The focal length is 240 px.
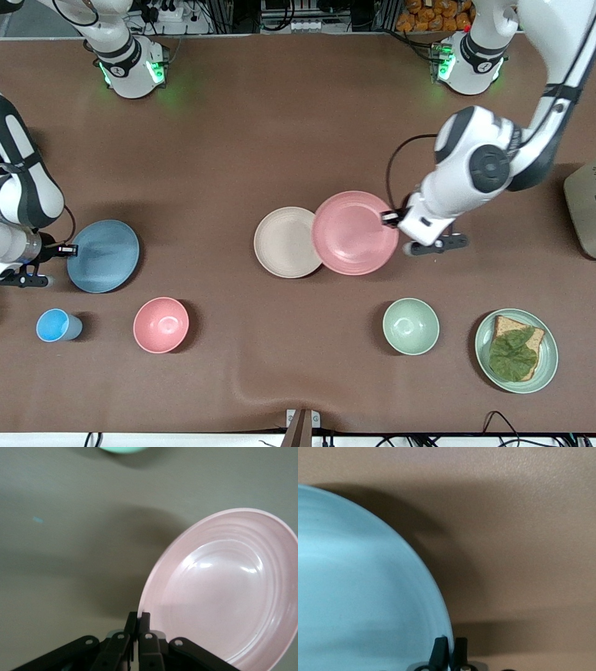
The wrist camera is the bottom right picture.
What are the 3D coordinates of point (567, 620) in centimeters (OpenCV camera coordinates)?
(7.9, 4.0, 15.2)

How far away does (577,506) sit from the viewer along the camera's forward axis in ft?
0.431

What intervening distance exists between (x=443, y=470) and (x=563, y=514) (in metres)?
0.073

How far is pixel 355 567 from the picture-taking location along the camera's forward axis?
0.157 m

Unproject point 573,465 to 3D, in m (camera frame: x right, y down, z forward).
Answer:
(0.069, -0.051, 0.126)

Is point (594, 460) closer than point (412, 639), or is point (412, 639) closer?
point (594, 460)

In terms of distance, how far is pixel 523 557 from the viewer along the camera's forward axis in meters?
0.143

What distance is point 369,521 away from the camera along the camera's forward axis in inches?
5.50

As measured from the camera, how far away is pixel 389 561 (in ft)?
0.496

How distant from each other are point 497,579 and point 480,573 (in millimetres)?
11

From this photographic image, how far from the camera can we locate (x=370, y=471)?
139 mm

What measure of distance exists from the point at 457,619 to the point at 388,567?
0.056m

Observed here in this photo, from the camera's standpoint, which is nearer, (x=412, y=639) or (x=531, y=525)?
(x=531, y=525)

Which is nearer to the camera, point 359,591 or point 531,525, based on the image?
point 531,525

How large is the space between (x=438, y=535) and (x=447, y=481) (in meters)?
0.031

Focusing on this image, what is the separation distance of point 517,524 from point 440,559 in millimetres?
51

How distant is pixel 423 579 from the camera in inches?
5.82

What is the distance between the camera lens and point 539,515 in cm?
13.6

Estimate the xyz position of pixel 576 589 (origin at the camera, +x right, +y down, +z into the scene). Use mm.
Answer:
(82, 19, 146)

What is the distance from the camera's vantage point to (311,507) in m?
0.141

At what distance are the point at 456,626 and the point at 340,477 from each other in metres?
0.115
